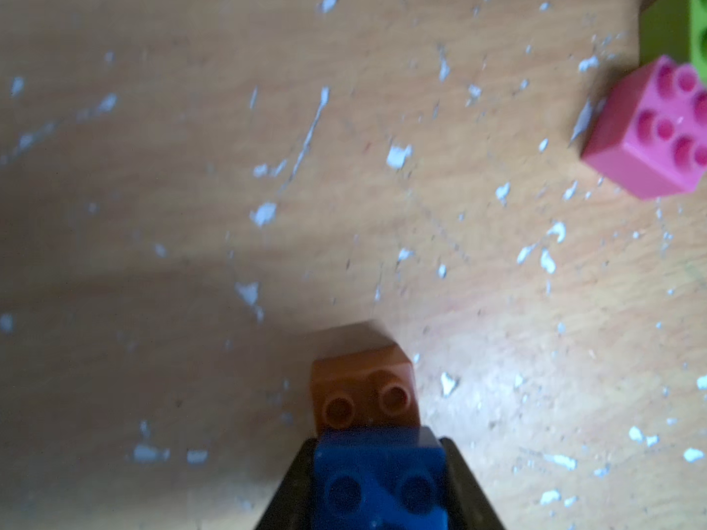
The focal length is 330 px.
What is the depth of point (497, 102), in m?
0.12
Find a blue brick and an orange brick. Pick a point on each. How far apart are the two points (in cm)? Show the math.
Blue brick: pixel (377, 500), depth ≈ 7.2 cm
Orange brick: pixel (363, 392), depth ≈ 9.5 cm
Offset across the image ≈ 1.4 cm
Depth offset = 9.5 - 7.2 = 2.3 cm
Total distance = √(offset across the image² + depth offset²) = √(1.4² + 2.3²) = 2.7 cm
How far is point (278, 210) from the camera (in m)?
0.11
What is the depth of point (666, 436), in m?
0.14
